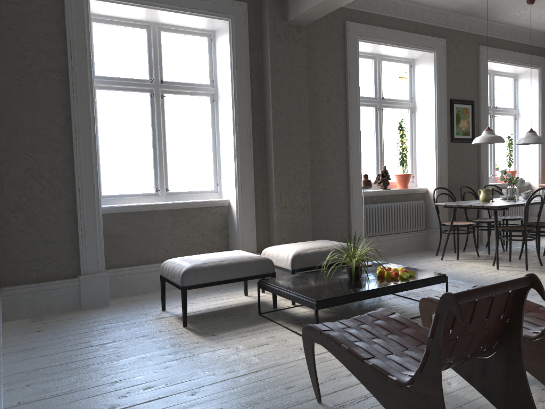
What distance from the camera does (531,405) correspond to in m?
1.90

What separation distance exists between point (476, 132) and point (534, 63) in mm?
1857

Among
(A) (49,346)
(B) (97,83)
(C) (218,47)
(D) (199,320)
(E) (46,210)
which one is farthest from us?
(C) (218,47)

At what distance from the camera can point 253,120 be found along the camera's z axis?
16.7ft

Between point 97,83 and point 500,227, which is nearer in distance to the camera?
point 97,83

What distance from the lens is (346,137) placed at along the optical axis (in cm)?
578

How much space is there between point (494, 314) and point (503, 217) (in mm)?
5386

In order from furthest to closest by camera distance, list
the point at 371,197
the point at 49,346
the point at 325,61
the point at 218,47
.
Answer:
the point at 371,197
the point at 325,61
the point at 218,47
the point at 49,346

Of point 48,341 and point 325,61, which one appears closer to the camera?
point 48,341

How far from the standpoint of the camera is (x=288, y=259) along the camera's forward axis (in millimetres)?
4171

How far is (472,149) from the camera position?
7022 mm

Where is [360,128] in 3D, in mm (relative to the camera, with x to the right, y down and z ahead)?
(833, -941, 5846)

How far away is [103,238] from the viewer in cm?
454

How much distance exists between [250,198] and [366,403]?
10.0 ft

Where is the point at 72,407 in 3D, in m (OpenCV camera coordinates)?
(-1.12, 1.03, 2.39)

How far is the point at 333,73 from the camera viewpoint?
18.5 ft

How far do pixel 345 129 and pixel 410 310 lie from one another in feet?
8.59

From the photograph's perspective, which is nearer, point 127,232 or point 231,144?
point 127,232

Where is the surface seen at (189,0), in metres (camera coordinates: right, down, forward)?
(-1.02, -2.01, 4.65)

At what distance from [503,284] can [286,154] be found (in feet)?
11.6

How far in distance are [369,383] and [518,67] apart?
716cm

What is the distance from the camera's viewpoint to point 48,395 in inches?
99.4

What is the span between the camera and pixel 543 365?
88.2 inches
